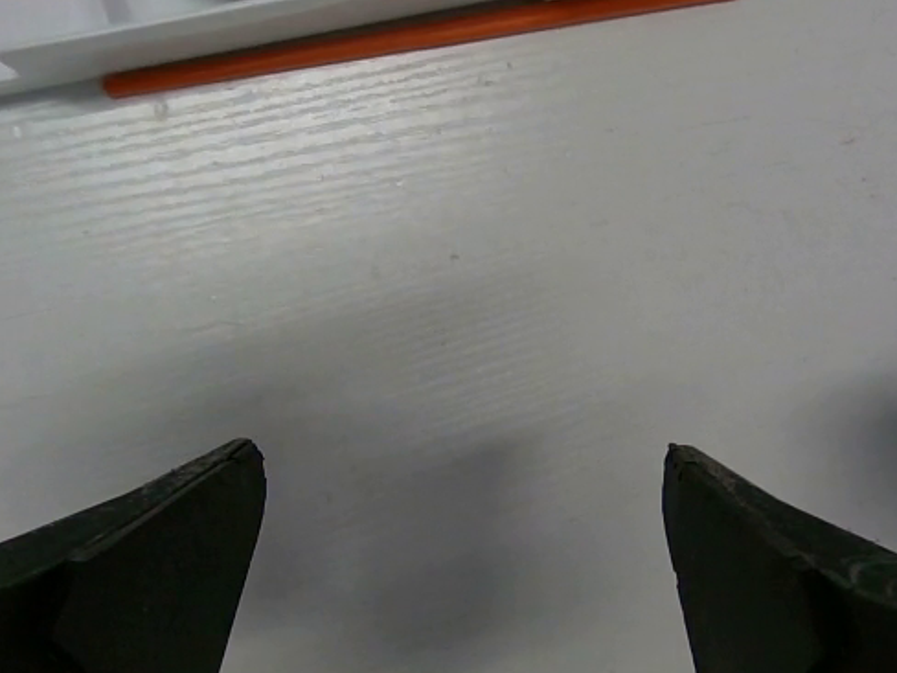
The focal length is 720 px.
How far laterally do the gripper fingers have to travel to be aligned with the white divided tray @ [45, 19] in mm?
left: 106 millimetres

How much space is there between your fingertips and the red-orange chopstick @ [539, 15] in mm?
approximately 137 millimetres

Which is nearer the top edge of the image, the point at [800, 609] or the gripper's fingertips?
the gripper's fingertips

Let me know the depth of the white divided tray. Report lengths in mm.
approximately 178 millimetres

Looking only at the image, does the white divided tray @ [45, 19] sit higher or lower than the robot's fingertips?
higher

